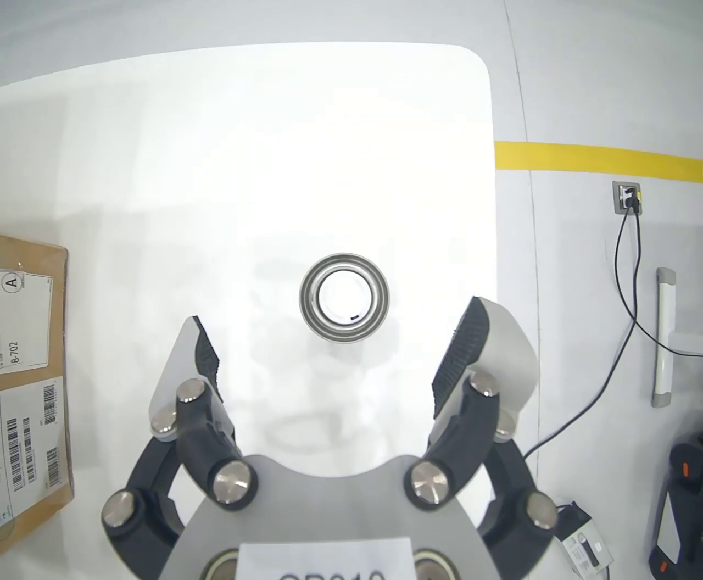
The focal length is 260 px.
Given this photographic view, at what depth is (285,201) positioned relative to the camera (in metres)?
0.218

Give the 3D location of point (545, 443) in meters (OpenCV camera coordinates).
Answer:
(0.643, 0.477, 0.805)

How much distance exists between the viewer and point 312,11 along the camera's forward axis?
0.814 meters

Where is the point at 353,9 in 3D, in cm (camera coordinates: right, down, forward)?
(4.0, -96.4, 82.2)

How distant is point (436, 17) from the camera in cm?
83.4

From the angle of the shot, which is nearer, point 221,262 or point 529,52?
point 221,262

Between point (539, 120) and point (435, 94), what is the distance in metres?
0.946

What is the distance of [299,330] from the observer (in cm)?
21.8

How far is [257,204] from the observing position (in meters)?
0.218

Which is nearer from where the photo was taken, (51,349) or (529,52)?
(51,349)

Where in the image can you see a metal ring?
(343, 297)

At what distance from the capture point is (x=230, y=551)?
4.8 cm

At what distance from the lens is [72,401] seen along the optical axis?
223mm

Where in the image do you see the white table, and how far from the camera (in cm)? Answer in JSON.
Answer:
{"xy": [275, 137], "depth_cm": 21.8}

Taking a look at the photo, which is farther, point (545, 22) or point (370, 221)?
point (545, 22)

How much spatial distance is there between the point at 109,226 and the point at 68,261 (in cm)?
4.9

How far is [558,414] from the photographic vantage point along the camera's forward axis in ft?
2.652

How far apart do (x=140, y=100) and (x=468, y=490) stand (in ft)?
1.447
